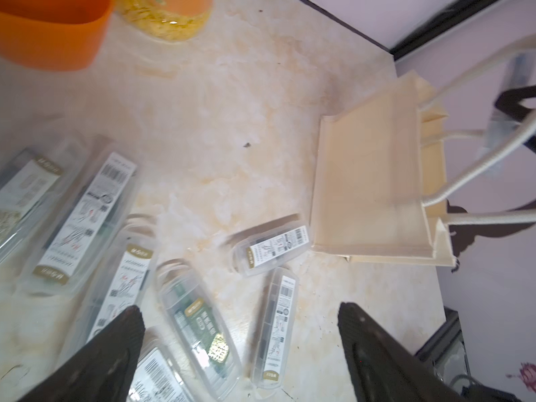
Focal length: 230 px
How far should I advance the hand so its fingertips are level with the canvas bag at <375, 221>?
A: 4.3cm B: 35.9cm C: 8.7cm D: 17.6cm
D
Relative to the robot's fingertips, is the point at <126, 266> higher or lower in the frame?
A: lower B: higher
B
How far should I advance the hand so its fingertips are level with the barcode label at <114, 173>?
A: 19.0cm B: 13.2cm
B
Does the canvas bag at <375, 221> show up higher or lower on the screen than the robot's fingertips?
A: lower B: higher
B
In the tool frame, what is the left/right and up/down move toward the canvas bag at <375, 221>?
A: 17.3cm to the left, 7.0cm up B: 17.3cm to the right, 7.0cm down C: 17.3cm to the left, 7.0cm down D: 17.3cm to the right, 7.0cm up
B
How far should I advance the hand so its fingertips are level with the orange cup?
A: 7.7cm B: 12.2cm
B
